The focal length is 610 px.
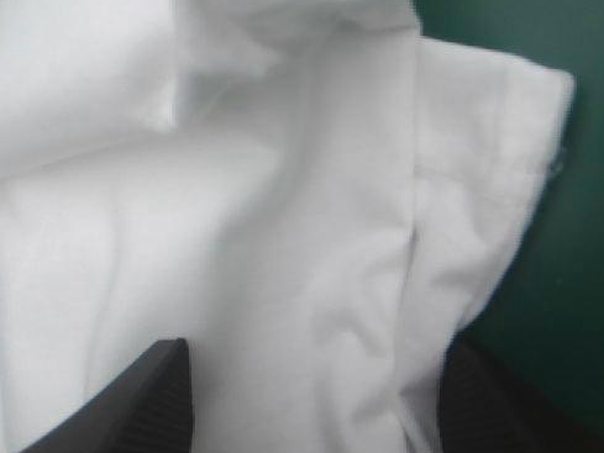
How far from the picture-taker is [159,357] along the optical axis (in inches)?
4.29

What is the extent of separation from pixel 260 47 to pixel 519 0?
2.02 inches

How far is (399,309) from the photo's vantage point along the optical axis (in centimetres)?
12.1

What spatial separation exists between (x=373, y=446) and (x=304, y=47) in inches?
3.23

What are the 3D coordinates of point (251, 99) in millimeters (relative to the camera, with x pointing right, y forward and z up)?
(-11, 131, 27)

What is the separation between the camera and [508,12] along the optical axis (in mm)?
104

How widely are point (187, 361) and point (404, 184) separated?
54 mm

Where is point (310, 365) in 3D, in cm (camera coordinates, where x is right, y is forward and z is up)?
(0.2, 12.7, -2.9)

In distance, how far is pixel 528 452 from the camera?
0.081 m

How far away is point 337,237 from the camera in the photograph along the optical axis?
12.7 centimetres

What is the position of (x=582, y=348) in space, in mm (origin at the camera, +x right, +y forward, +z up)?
(49, 107, -21)

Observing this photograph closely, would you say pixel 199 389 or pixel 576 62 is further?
pixel 199 389

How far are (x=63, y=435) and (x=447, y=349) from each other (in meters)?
0.068

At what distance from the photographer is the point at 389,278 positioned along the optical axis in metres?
0.122

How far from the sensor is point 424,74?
0.115 m

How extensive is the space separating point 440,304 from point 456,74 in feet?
0.141

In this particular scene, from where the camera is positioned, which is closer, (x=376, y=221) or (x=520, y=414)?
(x=520, y=414)

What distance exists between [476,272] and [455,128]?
2.7cm

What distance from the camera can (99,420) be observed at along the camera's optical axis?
8.8 centimetres

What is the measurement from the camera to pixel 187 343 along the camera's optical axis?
124 millimetres
